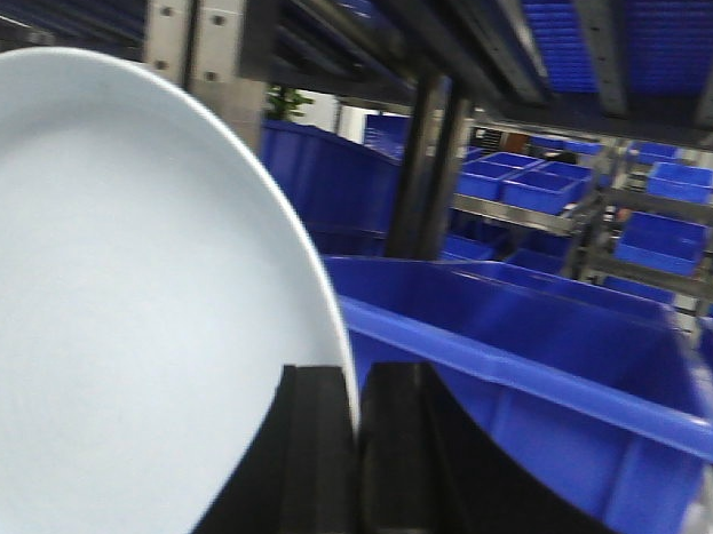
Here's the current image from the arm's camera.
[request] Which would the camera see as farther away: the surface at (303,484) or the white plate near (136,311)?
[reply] I'd go with the white plate near (136,311).
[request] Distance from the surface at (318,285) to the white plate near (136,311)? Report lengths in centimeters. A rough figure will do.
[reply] Looks like 7 centimeters.
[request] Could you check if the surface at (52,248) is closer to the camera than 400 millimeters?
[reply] Yes.
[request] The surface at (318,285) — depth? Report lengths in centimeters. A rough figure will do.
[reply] I'd estimate 13 centimeters.
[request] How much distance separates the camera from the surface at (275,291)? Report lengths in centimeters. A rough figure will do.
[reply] It's roughly 15 centimeters from the lens.
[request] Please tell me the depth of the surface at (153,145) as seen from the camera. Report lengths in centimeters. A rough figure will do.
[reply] 16 centimeters, roughly.
